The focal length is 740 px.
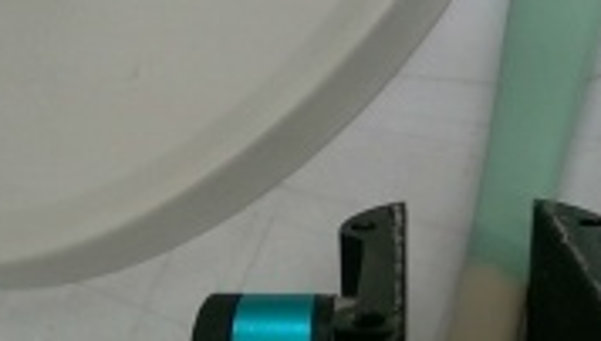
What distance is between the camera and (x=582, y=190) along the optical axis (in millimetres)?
108

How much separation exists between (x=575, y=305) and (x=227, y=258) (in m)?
0.077

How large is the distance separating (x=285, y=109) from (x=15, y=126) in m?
0.069

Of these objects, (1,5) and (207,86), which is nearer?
(207,86)

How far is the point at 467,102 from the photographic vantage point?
0.127m

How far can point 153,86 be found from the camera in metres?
0.152

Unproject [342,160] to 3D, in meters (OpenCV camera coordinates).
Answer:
(0.008, -0.002, 0.134)

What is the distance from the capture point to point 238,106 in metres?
0.138

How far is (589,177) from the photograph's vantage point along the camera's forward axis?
10.9 cm

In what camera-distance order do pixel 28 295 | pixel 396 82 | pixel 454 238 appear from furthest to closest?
pixel 28 295
pixel 396 82
pixel 454 238

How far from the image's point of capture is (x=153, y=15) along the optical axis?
0.162 metres

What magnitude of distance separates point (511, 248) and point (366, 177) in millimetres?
40

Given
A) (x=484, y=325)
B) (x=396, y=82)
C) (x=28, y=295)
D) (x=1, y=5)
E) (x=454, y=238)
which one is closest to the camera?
(x=484, y=325)

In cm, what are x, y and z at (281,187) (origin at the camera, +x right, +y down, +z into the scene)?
(-0.3, 0.3, 13.9)

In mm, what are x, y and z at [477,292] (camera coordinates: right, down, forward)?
(24, 16, 95)

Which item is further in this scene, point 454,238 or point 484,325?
point 454,238

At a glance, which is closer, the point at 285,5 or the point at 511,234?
the point at 511,234

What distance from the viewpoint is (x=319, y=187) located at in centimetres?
13.5

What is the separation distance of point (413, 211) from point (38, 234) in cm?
7.5

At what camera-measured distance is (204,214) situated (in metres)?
0.141

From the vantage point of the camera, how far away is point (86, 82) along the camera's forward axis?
6.43 inches
